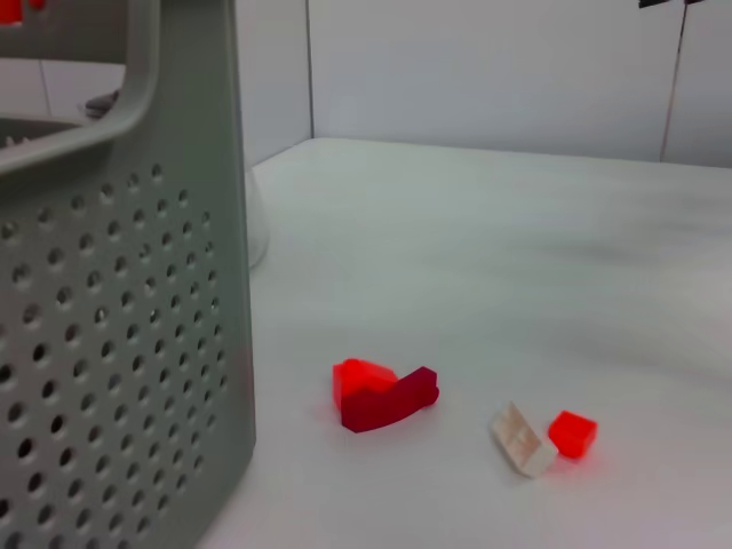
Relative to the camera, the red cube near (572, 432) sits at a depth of 29.4 centimetres.
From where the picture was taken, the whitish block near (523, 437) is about 29.3 centimetres away.
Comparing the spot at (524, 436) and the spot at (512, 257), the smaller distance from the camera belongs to the spot at (524, 436).
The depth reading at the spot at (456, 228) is 55.2 centimetres.
